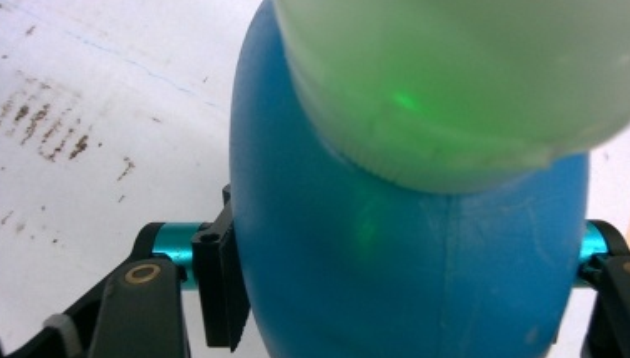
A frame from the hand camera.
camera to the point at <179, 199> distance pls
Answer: Approximately 21.5 centimetres.
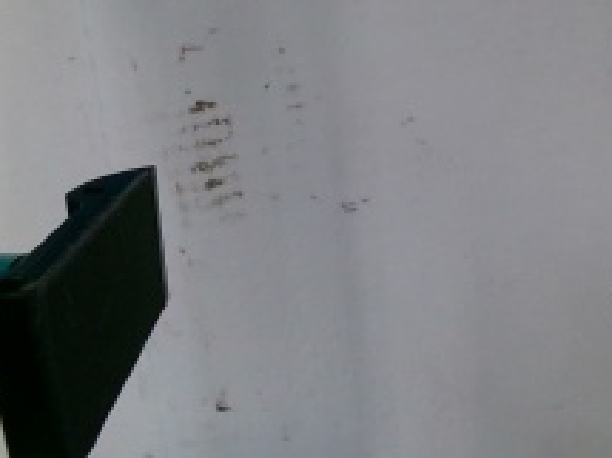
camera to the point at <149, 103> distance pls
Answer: Approximately 36.5 centimetres.
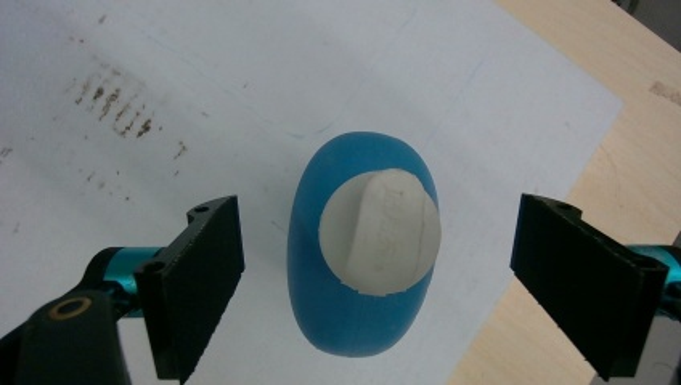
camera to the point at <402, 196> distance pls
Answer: Approximately 8.2 centimetres.
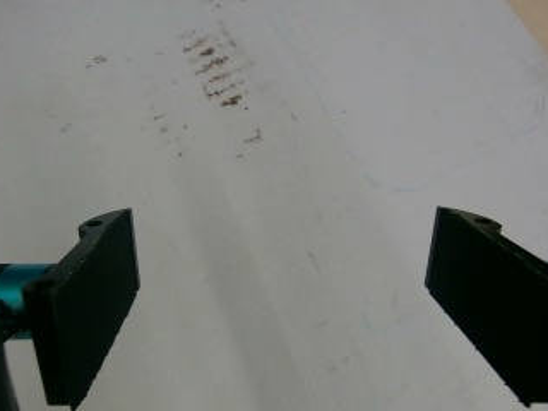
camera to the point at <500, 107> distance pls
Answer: Approximately 31.5 centimetres.
